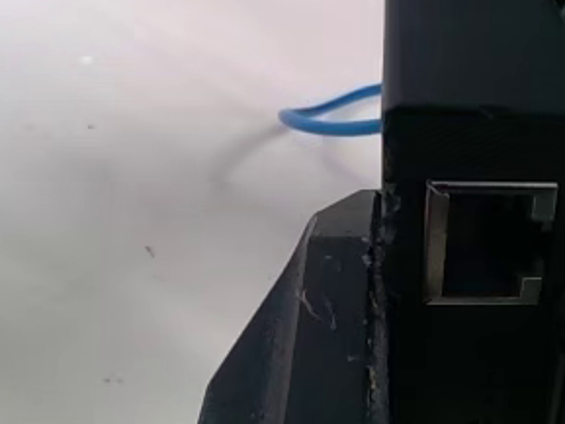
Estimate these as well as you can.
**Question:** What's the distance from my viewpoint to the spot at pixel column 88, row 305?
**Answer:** 23.9 centimeters

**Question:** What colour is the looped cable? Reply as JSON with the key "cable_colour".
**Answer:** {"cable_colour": "blue"}

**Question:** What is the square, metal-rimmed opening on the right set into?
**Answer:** A black housing

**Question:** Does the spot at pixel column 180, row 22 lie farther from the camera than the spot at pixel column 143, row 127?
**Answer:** yes

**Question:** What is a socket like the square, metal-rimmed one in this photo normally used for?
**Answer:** It is normally used for plugging in a network cable to connect a device.

